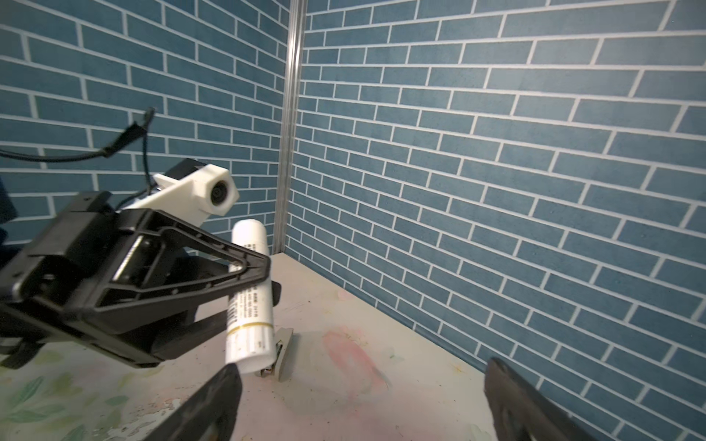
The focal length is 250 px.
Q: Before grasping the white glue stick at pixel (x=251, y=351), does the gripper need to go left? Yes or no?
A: Yes
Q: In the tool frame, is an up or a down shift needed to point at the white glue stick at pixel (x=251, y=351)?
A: Down
